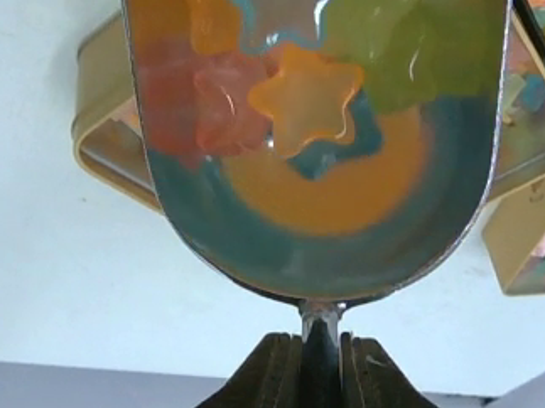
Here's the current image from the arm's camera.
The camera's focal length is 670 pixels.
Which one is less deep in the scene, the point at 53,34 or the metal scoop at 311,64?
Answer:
Closer: the metal scoop at 311,64
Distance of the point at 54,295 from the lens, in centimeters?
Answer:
Looks like 48.5 cm.
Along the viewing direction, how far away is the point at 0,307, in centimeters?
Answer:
Its depth is about 48.9 cm.
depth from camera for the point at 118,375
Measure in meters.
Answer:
0.624 m.
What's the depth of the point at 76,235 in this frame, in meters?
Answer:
Roughly 0.429 m from the viewpoint.
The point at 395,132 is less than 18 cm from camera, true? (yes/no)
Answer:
Yes
